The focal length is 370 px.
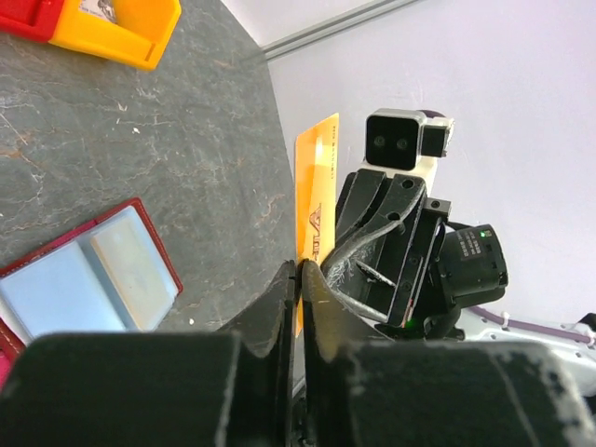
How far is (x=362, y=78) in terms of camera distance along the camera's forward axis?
0.849 meters

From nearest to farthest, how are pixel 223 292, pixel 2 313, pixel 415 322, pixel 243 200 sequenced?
pixel 2 313, pixel 415 322, pixel 223 292, pixel 243 200

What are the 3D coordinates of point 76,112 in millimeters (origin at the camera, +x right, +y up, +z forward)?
(-189, 94, 302)

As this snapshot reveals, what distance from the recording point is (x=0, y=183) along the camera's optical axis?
0.231 metres

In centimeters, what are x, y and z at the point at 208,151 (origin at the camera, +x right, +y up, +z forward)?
(-13.0, 10.0, 49.7)

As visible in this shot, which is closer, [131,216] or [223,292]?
[131,216]

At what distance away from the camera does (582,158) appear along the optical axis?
0.712 metres

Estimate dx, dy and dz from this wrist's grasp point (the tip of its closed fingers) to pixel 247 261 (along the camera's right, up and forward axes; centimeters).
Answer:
(-8.0, -3.4, 38.1)

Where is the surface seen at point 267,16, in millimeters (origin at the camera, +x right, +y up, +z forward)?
(-79, 460, 800)

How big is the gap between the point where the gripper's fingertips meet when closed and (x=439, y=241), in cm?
19.3

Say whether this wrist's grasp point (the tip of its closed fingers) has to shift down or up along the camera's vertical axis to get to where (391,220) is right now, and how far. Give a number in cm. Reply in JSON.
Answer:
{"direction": "up", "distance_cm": 2.2}

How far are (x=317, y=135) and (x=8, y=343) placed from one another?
8.45 inches

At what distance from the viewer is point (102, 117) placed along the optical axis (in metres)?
0.329

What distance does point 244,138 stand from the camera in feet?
2.059

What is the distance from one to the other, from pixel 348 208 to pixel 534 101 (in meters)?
0.709

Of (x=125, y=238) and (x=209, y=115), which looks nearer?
(x=125, y=238)

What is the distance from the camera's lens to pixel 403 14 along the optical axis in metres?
0.828

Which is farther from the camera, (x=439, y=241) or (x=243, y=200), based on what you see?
(x=243, y=200)

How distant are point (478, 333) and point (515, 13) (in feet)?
2.379

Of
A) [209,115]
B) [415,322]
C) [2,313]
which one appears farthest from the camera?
[209,115]

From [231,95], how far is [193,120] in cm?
16.4

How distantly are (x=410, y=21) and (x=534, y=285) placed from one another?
63.5 cm

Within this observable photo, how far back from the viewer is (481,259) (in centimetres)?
29.6

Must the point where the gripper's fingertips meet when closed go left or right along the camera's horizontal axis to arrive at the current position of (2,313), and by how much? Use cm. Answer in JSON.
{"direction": "left", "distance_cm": 17.1}

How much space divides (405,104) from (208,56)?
0.452 m

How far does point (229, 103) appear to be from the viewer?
0.606 metres

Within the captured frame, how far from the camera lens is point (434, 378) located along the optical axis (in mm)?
32
